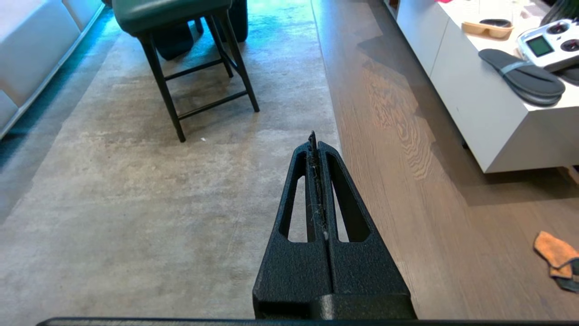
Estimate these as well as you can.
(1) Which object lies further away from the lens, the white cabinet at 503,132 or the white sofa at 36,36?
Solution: the white sofa
